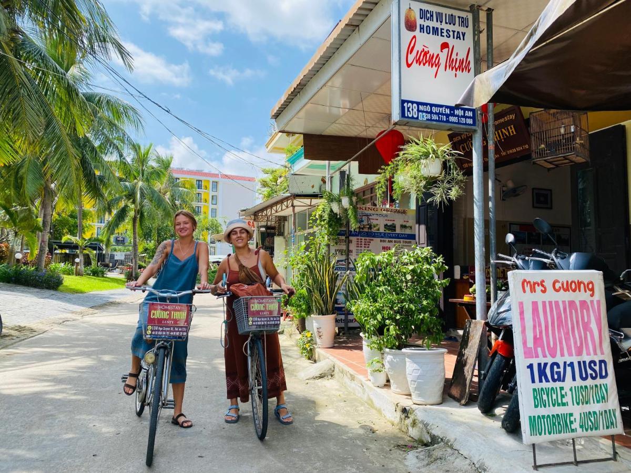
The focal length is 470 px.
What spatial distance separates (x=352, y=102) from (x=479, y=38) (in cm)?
291

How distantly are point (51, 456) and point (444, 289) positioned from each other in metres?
6.34

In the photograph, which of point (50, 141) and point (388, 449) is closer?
point (388, 449)

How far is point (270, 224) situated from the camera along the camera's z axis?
808 inches

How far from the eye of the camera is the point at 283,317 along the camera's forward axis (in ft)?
37.2

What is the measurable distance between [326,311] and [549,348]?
4.71m

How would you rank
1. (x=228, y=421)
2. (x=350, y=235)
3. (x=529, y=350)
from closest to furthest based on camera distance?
1. (x=529, y=350)
2. (x=228, y=421)
3. (x=350, y=235)

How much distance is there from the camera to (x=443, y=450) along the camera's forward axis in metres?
3.48

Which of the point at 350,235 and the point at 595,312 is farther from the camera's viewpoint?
the point at 350,235

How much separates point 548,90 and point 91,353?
23.7 feet

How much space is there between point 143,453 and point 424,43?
4.26m

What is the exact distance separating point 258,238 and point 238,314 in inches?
667

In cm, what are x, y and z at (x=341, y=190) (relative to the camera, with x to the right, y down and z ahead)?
(45, -81, 822)

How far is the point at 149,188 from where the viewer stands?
29516mm

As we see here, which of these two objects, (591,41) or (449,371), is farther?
(449,371)

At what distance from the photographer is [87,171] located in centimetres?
1666

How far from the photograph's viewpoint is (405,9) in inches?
173

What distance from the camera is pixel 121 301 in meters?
19.0

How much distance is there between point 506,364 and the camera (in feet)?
11.9

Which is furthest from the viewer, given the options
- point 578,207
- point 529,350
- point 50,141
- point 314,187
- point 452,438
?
point 314,187

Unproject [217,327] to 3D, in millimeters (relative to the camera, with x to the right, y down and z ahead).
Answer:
(-2339, 2187, 11156)

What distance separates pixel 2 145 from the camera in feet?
30.3

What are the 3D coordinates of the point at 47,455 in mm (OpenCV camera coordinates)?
(-1934, 1581, 3359)
